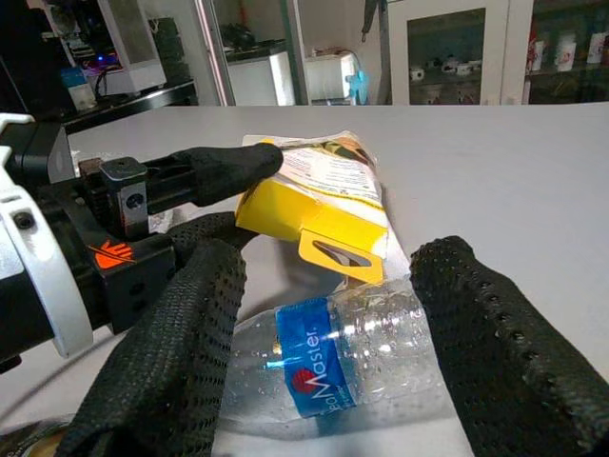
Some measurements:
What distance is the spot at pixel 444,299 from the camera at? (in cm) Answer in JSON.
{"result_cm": 8.6}
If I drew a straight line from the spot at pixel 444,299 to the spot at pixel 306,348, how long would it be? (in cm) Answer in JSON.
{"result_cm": 9.1}
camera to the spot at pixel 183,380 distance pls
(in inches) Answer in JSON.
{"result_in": 2.5}
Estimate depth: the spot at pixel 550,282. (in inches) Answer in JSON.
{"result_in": 8.4}
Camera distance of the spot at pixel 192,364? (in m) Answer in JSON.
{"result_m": 0.065}
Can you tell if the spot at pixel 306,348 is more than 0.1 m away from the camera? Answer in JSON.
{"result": true}
